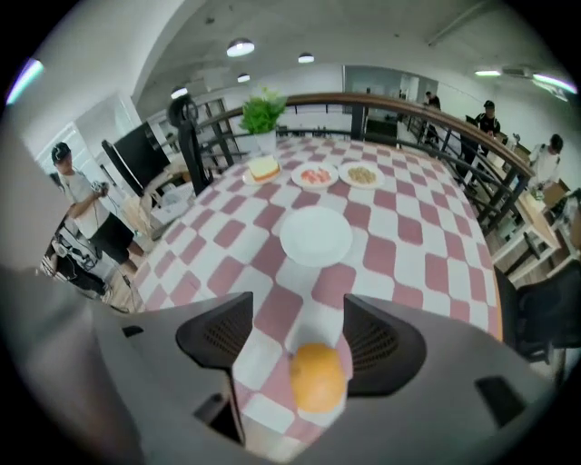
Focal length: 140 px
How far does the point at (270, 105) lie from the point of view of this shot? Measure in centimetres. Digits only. 41.4
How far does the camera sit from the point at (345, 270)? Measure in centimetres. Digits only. 24.5
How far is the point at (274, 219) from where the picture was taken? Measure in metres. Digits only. 0.347
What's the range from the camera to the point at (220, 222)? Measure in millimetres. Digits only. 366
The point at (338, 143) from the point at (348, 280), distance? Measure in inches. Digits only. 25.9
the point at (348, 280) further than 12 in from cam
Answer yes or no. no
